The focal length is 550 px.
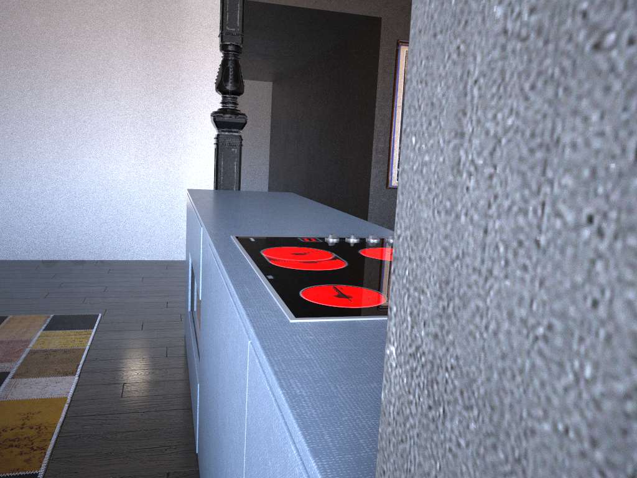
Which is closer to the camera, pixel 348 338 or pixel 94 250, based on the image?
pixel 348 338

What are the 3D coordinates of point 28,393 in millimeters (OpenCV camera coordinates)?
(-1228, 637, 2339)

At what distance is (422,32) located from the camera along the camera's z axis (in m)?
0.23

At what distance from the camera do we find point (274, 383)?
583 millimetres

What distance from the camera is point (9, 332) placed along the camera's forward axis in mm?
3042

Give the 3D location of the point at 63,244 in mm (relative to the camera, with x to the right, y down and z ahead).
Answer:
(-2294, 15, 4969)

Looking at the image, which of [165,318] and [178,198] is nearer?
[165,318]

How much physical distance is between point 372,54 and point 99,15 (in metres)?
2.58

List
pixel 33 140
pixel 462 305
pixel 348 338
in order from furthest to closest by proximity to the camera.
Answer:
pixel 33 140, pixel 348 338, pixel 462 305

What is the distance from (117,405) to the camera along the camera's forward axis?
2292 mm

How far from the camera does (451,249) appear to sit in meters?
0.20

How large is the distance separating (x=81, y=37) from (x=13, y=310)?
2526 mm

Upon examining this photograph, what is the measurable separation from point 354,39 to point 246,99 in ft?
16.8

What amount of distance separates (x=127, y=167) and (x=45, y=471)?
11.8 ft

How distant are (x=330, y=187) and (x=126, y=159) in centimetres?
277

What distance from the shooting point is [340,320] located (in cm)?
80

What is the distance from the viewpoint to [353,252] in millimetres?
1351

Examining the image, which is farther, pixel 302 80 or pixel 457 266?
pixel 302 80

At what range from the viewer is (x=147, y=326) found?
3.30 m

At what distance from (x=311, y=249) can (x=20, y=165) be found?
4.32 metres

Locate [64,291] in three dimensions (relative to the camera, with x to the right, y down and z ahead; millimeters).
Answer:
(-1823, 351, 3957)

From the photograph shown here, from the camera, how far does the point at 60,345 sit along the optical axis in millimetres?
2892

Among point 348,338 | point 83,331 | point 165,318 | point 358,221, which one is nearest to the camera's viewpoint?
point 348,338
